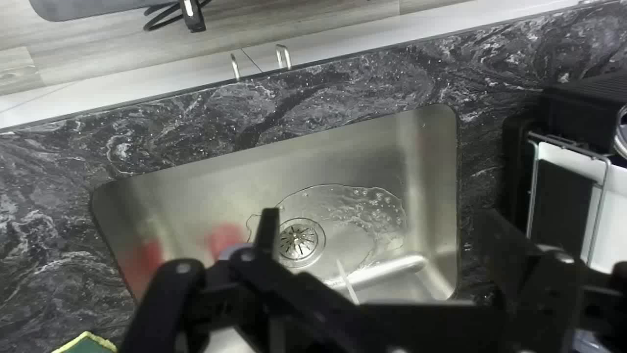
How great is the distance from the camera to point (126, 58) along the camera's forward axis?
583mm

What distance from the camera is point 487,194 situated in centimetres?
59.8

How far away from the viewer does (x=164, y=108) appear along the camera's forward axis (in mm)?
424

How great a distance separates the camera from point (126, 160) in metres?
0.438

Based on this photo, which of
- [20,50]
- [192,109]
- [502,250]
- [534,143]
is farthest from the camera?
[20,50]

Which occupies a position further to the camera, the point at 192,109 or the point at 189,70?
the point at 189,70

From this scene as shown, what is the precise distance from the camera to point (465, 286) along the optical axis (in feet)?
2.237

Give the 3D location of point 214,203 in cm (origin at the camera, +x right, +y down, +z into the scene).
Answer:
(-17.8, 4.6, 64.8)

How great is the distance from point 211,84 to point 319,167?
0.279m

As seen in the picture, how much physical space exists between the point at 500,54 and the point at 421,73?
119mm

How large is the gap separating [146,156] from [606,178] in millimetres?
543

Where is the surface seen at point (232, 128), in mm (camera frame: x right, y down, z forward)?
(-102, -62, 451)

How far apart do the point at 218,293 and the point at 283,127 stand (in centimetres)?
36.9

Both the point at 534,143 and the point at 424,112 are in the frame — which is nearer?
the point at 534,143

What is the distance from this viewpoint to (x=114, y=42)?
0.573m

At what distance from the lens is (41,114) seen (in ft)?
1.414

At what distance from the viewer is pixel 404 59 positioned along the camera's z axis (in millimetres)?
467

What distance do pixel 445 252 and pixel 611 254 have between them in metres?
0.291

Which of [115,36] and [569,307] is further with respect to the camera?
[115,36]

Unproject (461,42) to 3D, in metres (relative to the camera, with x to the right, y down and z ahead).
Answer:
(0.195, -0.178, 0.474)

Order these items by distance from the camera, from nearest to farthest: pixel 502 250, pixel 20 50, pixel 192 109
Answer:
1. pixel 502 250
2. pixel 192 109
3. pixel 20 50

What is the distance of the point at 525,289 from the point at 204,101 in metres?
0.403

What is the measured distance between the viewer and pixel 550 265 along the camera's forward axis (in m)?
0.112
